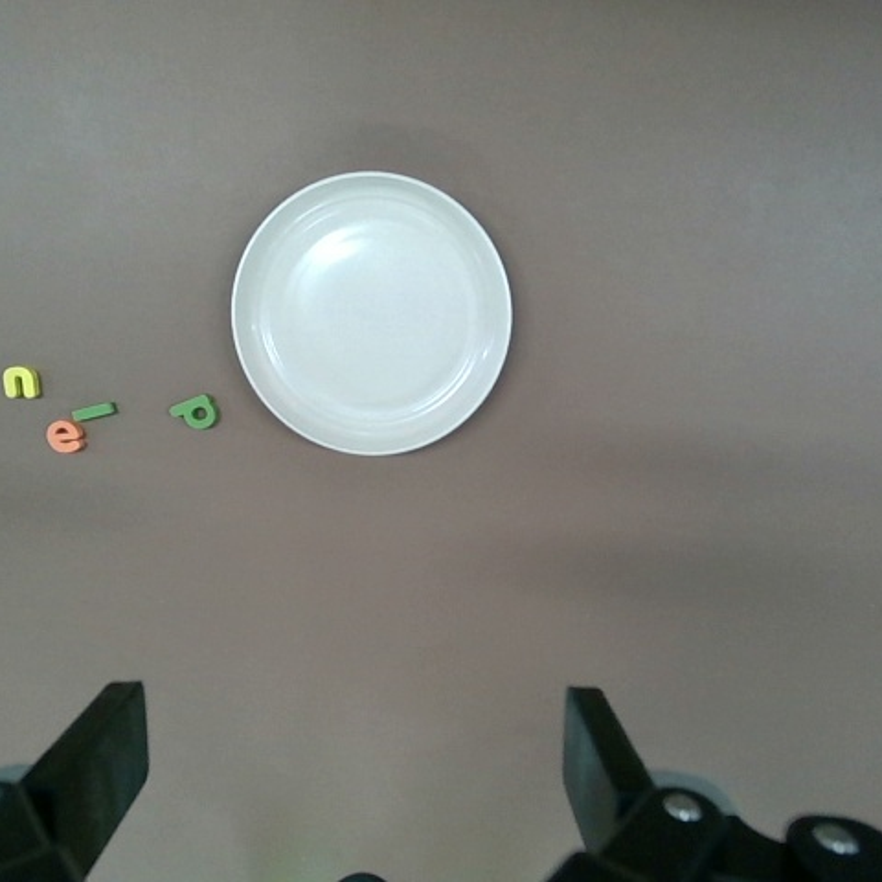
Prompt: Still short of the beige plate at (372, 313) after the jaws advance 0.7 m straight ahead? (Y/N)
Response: N

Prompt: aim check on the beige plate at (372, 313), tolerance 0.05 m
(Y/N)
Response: N

